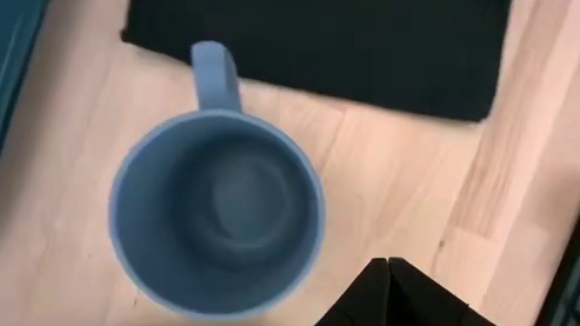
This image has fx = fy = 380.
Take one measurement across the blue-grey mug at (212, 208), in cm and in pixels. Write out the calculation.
True size ≈ 8.3 cm
Edges: (153, 128), (279, 299)
Size in pixels = √((279 - 153)² + (299 - 128)²) = 212 px
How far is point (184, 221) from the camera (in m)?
0.219
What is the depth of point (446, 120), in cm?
25.6
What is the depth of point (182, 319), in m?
0.239
